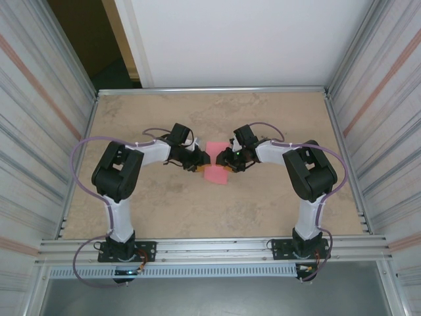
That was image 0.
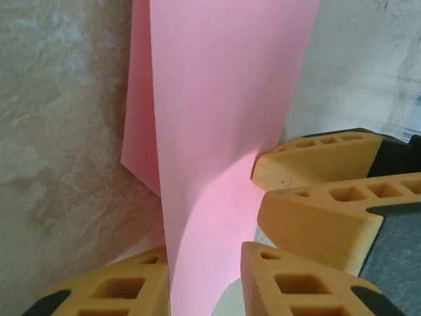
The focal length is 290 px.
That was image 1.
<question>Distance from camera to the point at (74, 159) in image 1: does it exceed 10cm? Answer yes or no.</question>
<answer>No.</answer>
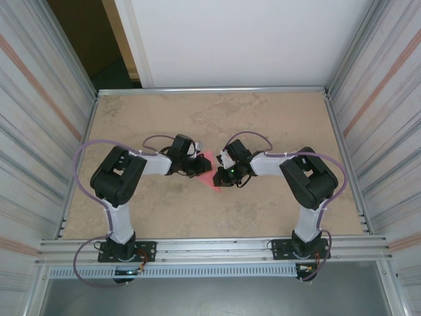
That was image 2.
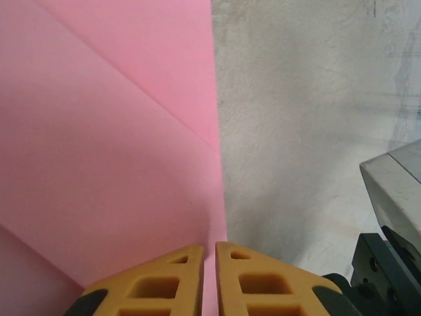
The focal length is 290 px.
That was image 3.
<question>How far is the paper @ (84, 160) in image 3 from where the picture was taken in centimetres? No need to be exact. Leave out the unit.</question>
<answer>6</answer>
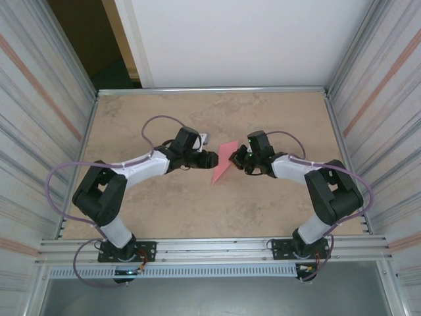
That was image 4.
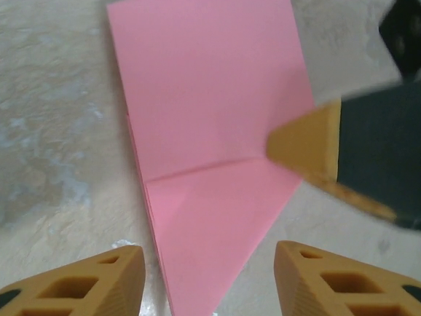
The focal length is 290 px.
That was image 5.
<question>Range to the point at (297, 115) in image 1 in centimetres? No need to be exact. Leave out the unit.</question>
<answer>16</answer>
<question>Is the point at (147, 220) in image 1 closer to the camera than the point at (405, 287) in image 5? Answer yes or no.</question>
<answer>No.</answer>
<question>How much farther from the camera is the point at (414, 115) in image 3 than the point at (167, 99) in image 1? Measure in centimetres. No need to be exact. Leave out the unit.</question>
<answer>40</answer>
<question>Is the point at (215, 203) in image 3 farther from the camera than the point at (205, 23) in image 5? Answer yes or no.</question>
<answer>No.</answer>
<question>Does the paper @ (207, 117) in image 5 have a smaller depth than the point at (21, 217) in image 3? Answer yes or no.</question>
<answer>No.</answer>
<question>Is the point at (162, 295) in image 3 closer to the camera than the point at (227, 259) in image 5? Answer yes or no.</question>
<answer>Yes.</answer>
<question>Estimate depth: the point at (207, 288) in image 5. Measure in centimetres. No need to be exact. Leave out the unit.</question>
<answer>15</answer>
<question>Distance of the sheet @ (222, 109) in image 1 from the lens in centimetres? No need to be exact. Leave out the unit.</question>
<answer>11</answer>
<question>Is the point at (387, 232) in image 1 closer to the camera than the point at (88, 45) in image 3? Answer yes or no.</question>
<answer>No.</answer>
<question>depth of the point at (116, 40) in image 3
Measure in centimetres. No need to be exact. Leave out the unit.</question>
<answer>6</answer>
